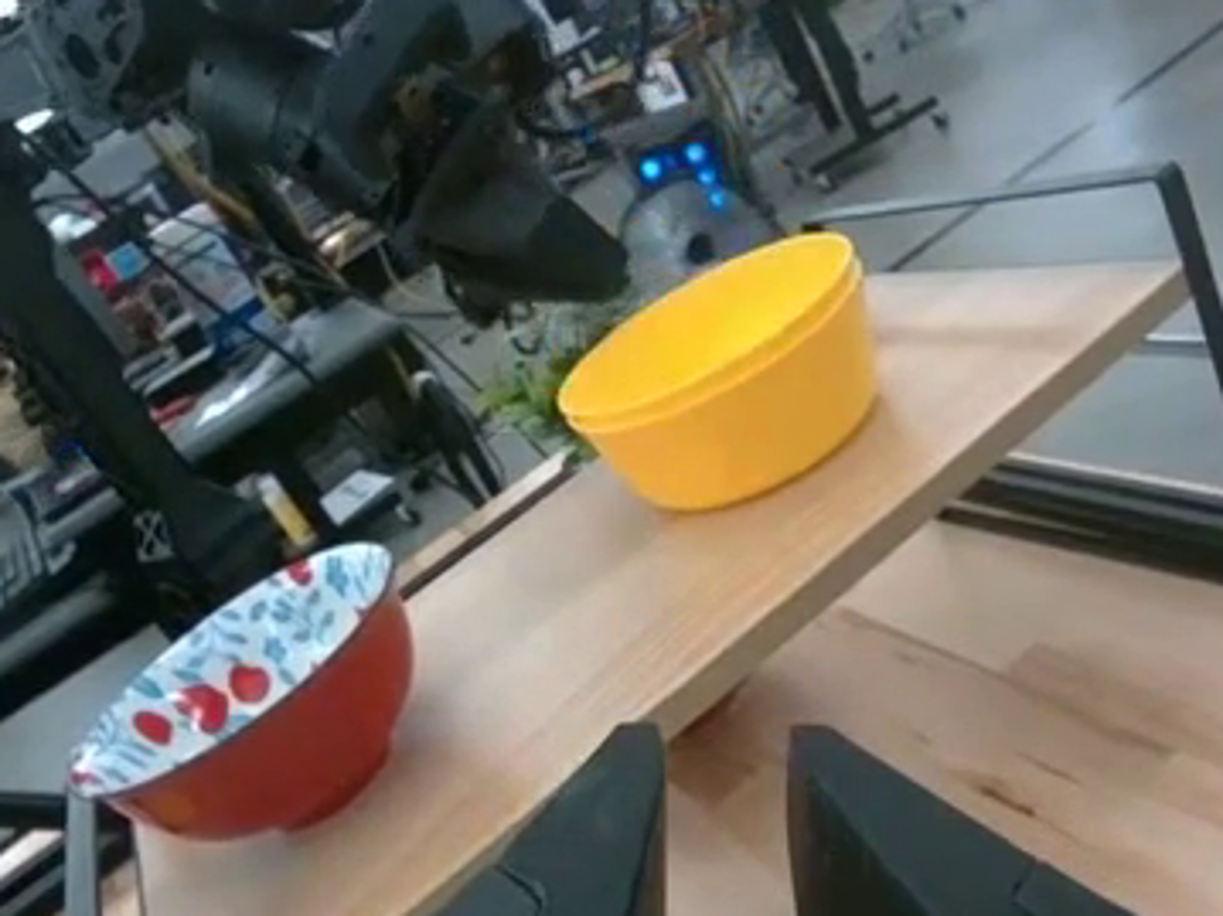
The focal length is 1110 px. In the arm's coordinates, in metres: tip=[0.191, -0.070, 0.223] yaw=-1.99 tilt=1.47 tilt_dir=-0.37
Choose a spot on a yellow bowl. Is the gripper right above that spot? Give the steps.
Yellow bowl: at (717, 396)
Where the gripper would land: below the picture
Gap right in the picture ≈ 0.000 m
Gap up in the picture ≈ 0.255 m
Picture right, in the arm's axes = (cos(yaw), sin(yaw)) = (cos(-1.99), sin(-1.99)) = (-0.407, -0.913)
Picture up, in the arm's axes = (-sin(yaw), cos(yaw)) = (0.913, -0.407)
Move = gap right × picture right + gap up × picture up = 0.000 × (-0.407, -0.913) + 0.255 × (0.913, -0.407) = (0.233, -0.104) m
Goal = tip + move = (0.191, -0.070) + (0.233, -0.104) = (0.424, -0.174) m
Length of the move = √(0.233² + (-0.104)²) = 0.255 m
Lined up (within 0.02 m)? 0.255 ≥ 0.02, so no
